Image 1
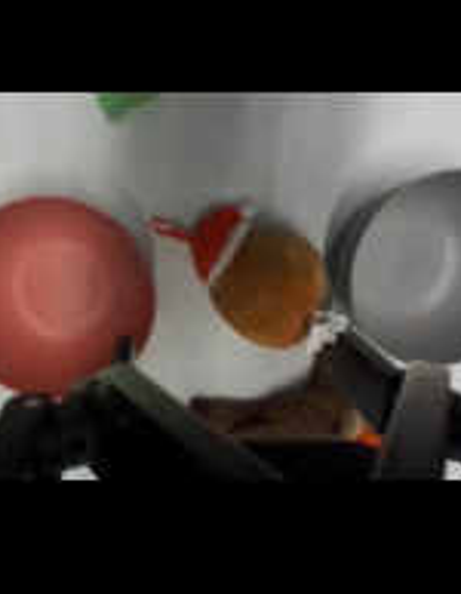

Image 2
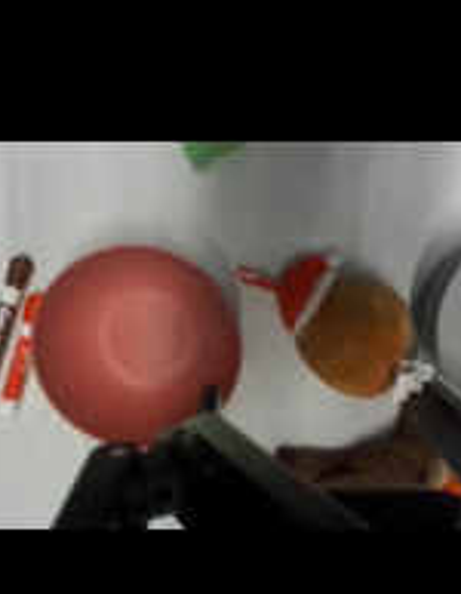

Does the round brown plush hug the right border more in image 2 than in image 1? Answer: yes
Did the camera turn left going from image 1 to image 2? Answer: yes
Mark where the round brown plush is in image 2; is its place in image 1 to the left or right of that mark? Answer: left
